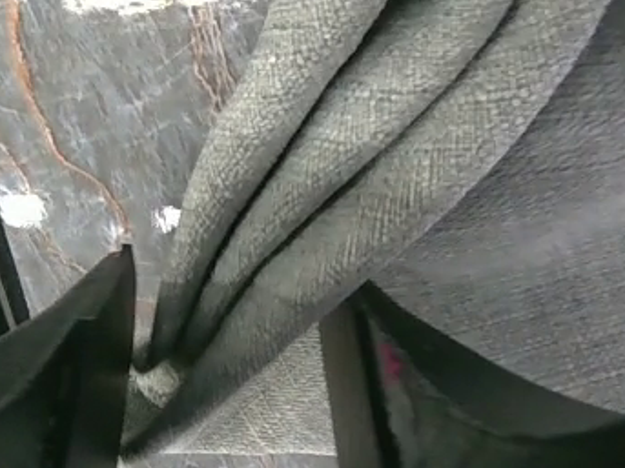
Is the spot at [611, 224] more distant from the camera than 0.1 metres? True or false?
true
